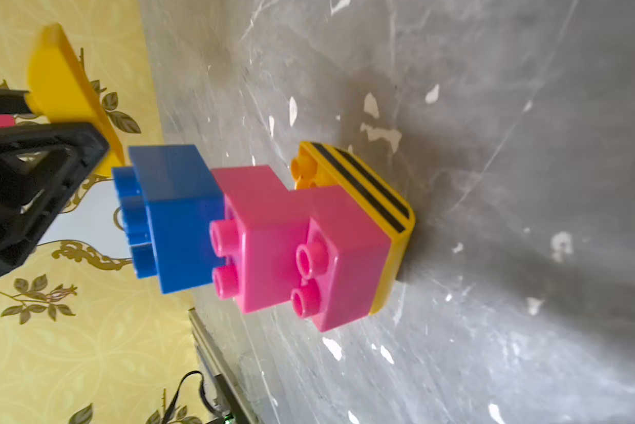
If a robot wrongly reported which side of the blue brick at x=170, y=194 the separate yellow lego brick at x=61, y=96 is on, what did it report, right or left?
right
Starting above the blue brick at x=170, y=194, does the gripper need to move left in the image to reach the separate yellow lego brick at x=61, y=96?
yes
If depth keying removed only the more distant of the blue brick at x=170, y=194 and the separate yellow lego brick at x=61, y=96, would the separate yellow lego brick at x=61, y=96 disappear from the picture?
yes
